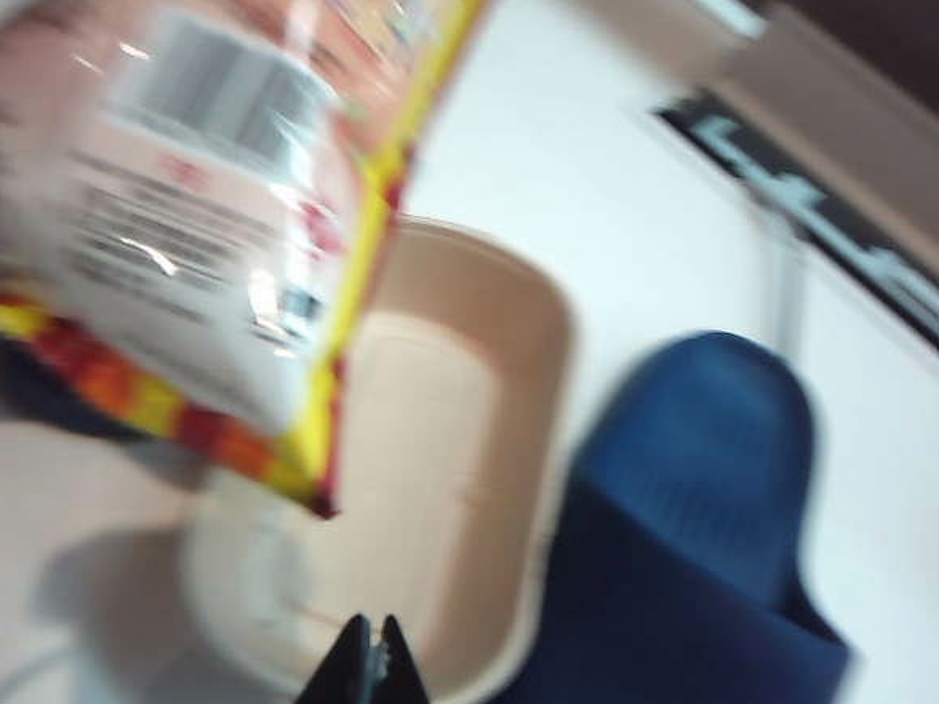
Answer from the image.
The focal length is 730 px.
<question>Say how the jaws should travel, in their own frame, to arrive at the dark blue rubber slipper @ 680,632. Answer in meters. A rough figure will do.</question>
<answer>right 0.08, then down 0.10, then forward 0.08</answer>
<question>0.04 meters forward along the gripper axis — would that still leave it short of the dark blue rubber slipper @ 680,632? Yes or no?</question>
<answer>yes</answer>
